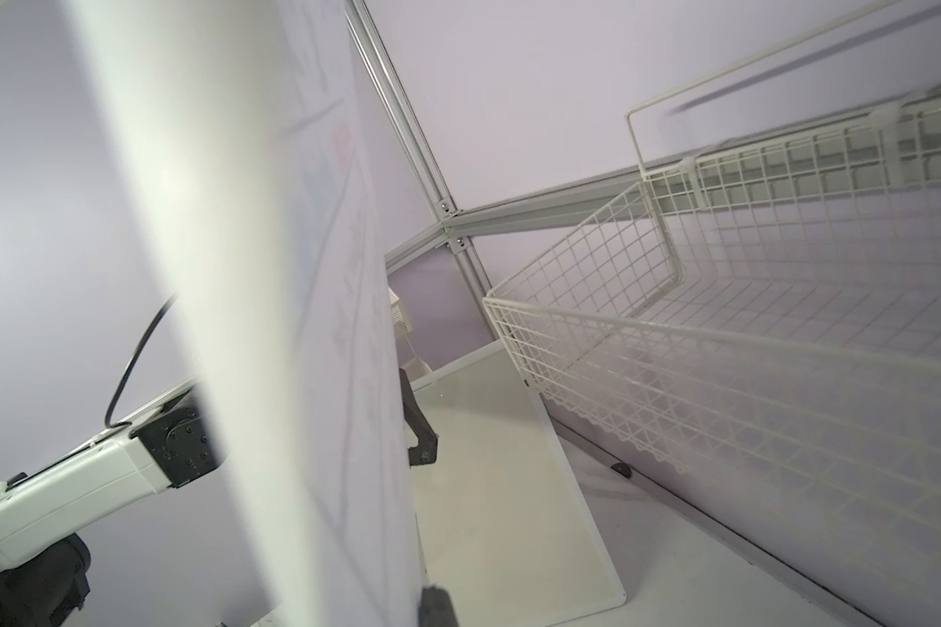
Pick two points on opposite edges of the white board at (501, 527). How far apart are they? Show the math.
Physical size ~ 30.6 cm
Edge pixels: (433, 372), (544, 626)
Size in pixels = sqrt((544 - 433)**2 + (626 - 372)**2) = 277 px
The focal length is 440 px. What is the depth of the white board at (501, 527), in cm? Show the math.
Distance from the camera = focal length * physical size / size in pixels = 440 * 30.6 / 277 = 48.6 cm
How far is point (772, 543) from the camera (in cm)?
46.3
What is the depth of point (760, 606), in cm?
42.5
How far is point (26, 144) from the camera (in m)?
0.624
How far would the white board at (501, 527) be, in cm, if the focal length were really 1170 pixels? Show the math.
Distance from the camera = focal length * physical size / size in pixels = 1170 * 30.6 / 277 = 129.2 cm
